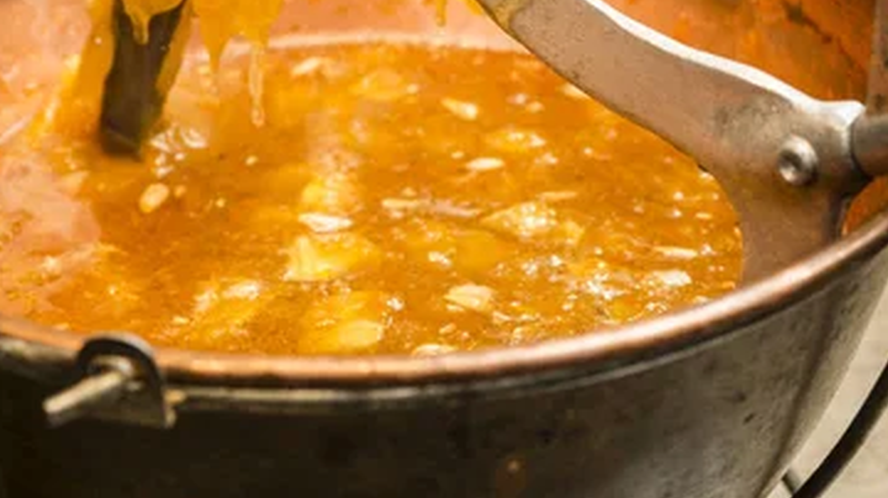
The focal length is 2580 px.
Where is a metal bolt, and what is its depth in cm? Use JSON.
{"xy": [87, 393], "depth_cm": 85.8}
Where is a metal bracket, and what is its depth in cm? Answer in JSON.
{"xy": [114, 385], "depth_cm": 85.9}
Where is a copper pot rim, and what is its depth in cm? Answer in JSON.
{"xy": [228, 363], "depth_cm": 86.7}
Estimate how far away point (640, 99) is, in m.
1.032
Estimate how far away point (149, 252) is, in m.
1.163
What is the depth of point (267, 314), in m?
1.101
